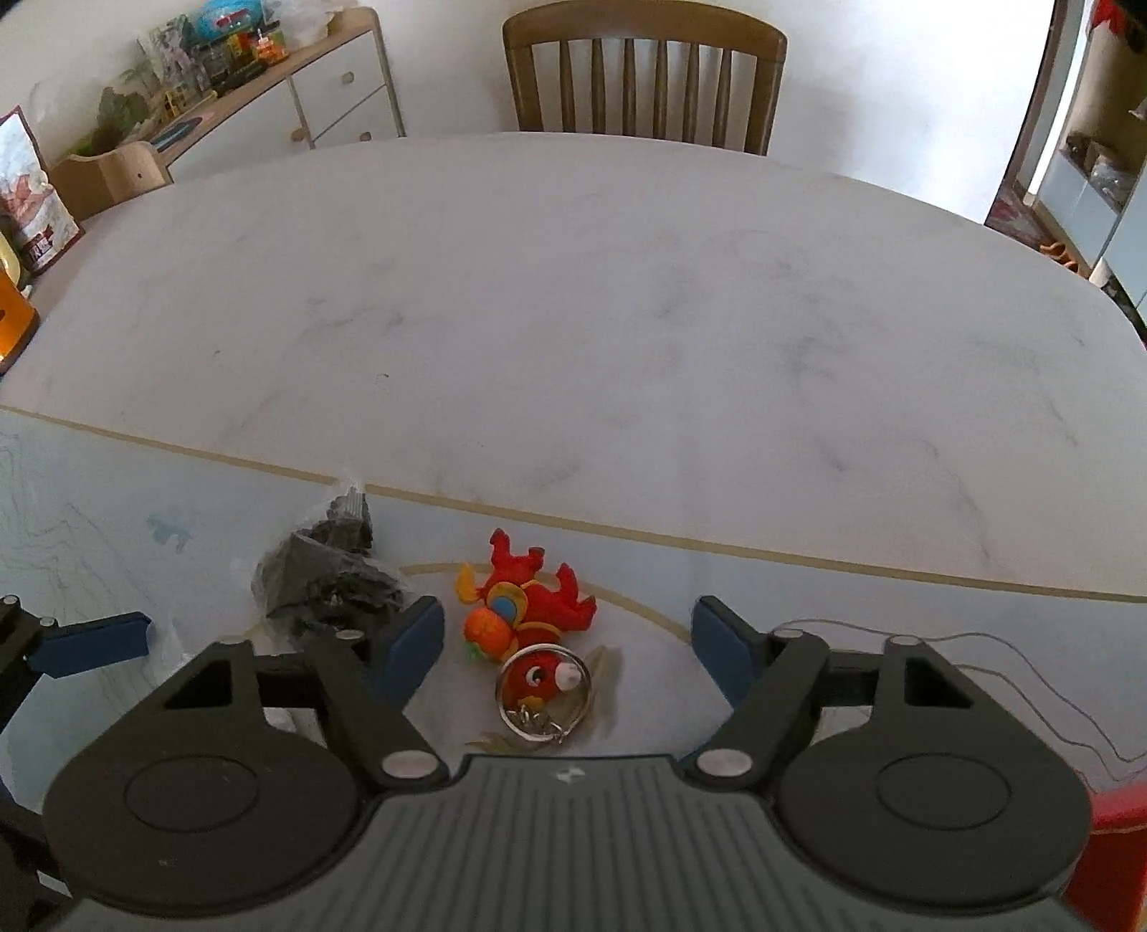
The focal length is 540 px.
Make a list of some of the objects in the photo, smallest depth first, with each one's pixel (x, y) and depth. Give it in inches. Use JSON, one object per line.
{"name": "clear plastic bag", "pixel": [323, 574], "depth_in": 5.9}
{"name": "red toy keychain", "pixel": [516, 611], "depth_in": 6.1}
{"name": "wooden chair", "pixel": [696, 24], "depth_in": 23.4}

